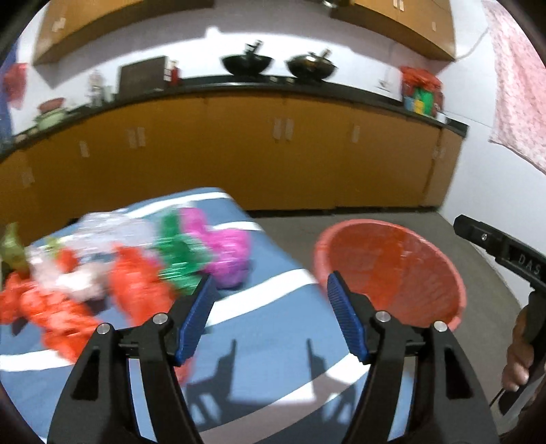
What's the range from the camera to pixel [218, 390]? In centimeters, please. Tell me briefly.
Pixel [218, 390] lies at roughly 14.2 cm from the camera.
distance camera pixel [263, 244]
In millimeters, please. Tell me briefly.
From where the picture was taken, pixel [263, 244] is about 322 mm away.
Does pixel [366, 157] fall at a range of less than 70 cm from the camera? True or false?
false
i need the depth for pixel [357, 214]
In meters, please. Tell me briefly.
Along the camera's viewing axis, pixel [357, 214] is 1.380 m out.
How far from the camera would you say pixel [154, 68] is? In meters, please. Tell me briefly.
From the viewpoint of this photo, pixel [154, 68] is 1.032 m away.
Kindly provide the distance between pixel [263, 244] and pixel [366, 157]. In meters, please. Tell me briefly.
Going straight from pixel [263, 244] to pixel [366, 157] covers 1.079 m.
